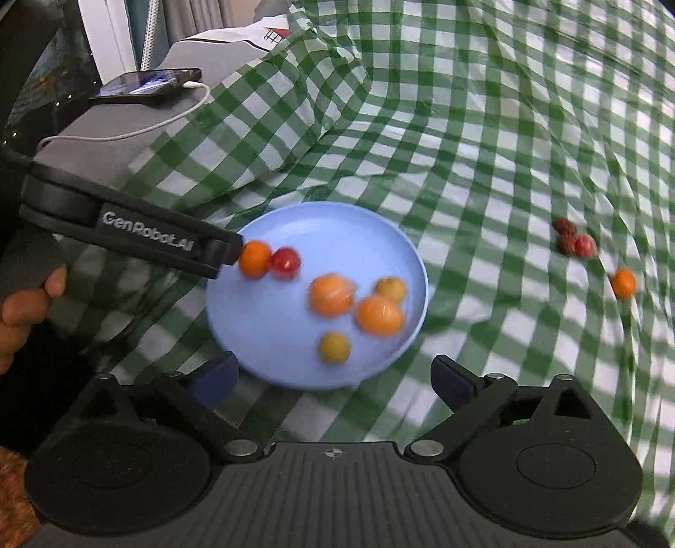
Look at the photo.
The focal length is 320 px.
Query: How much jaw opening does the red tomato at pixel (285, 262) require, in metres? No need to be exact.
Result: 0.03 metres.
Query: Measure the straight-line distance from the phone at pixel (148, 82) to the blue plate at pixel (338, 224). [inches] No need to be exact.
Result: 11 inches.
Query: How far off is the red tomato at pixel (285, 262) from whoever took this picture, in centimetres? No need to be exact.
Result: 29 centimetres.
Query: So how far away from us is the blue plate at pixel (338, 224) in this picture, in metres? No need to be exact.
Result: 0.33 metres.
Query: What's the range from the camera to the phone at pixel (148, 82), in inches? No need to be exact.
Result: 11 inches.
